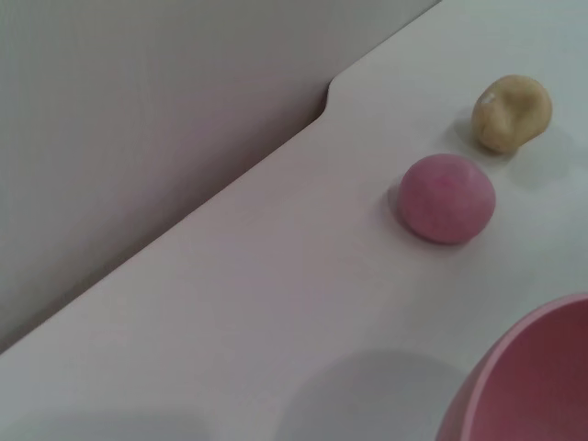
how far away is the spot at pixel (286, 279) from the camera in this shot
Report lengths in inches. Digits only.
14.3
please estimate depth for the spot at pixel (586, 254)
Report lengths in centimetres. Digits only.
39.6
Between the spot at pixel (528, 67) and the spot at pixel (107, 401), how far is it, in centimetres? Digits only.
47.2
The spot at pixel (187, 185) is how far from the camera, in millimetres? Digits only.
412
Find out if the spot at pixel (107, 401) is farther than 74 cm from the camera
nope
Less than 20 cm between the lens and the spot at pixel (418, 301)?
nope
